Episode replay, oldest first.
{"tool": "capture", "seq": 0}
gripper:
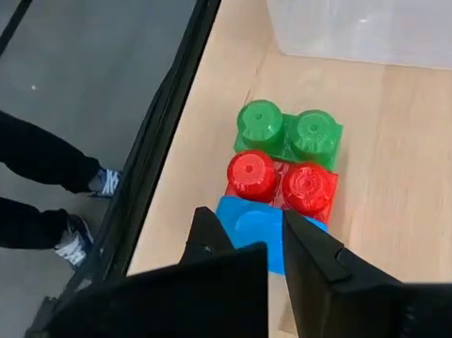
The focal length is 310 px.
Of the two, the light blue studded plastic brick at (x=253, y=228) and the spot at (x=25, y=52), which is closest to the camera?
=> That would be the light blue studded plastic brick at (x=253, y=228).
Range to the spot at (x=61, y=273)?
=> It's about 35.8 inches away.
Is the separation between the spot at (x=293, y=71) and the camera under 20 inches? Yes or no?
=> yes
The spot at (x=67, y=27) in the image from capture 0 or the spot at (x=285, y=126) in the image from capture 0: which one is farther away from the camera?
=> The spot at (x=67, y=27) in the image from capture 0 sits farther back.
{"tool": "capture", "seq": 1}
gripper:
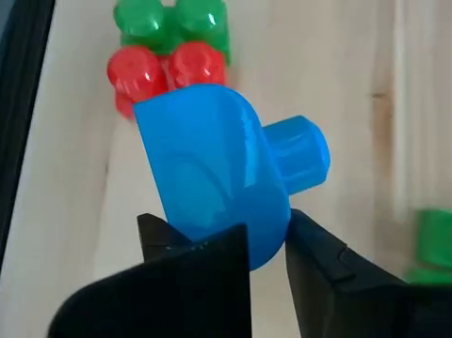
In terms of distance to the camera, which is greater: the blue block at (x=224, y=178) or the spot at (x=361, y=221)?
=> The spot at (x=361, y=221) is deeper.
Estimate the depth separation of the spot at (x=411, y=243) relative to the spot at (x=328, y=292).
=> By about 4.6 inches.
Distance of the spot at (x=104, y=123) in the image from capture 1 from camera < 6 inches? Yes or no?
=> no
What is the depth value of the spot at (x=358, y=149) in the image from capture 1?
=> Roughly 7.3 inches from the viewpoint.
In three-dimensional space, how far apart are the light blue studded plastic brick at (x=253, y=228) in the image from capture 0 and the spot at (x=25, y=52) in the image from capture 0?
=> roughly 56.7 inches
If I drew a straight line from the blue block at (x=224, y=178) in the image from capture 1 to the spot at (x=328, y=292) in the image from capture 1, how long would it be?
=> They're about 1.7 inches apart.
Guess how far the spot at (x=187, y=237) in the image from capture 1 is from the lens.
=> Depth: 3.5 inches.
